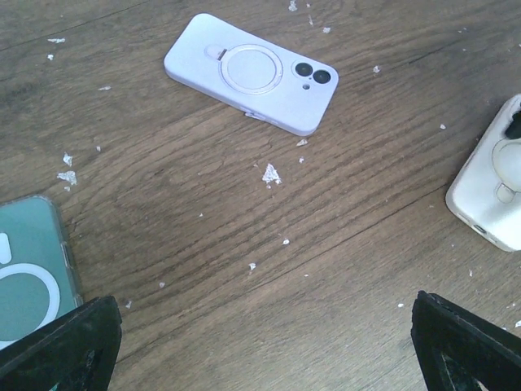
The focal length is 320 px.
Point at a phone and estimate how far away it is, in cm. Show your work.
Location: (282, 89)
Opposite edges: (175, 42), (327, 107)
Size in pixels = √((327 − 175)² + (107 − 42)²) = 165 px
Real size ≈ 15.0 cm
Depth = focal length × real size / size in pixels = 320 × 15.0 / 165 = 29.1 cm
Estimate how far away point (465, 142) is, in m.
0.302
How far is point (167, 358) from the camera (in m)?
0.221
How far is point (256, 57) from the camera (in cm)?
29.4
